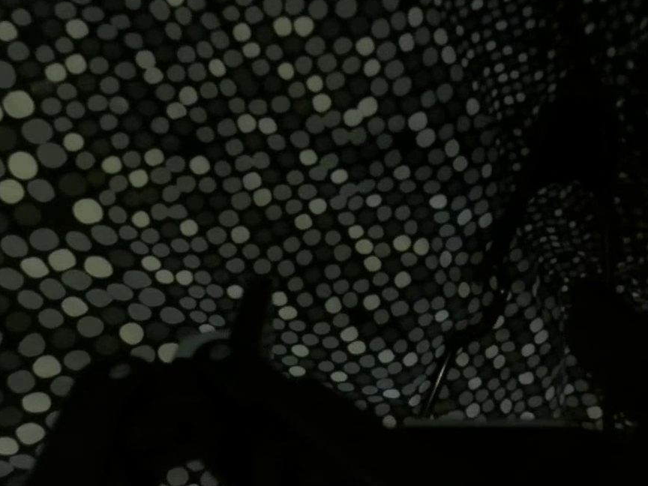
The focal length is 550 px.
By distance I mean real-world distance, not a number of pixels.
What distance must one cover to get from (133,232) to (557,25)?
0.23 metres

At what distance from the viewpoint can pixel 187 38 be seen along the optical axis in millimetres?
249

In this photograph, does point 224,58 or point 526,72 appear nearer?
point 224,58

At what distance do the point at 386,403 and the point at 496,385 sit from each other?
6.6 centimetres

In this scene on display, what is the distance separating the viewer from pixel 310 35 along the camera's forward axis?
25.1cm

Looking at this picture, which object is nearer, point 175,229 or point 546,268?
point 175,229

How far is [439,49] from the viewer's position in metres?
0.26

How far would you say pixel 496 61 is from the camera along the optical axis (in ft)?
0.89

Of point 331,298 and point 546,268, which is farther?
point 546,268

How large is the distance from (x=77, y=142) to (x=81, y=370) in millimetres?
116

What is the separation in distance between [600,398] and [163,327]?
0.859ft

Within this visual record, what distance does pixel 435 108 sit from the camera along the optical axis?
26.6 centimetres

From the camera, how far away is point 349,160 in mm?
266

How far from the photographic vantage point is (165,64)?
250 mm

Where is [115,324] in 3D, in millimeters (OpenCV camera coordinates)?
(-106, 41, 279)

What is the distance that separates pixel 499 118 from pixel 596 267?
105 mm

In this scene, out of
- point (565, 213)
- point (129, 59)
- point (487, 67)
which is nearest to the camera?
point (129, 59)

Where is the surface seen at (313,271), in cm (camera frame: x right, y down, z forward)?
(-0.6, 1.4, 27.9)

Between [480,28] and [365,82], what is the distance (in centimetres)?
6.3

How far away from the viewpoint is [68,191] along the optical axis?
0.25 meters

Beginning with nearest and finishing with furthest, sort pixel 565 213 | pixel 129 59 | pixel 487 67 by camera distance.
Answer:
pixel 129 59 < pixel 487 67 < pixel 565 213

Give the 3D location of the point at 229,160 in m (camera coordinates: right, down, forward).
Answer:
(-0.045, -0.039, 0.262)

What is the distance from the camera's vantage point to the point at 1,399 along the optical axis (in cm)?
27.6
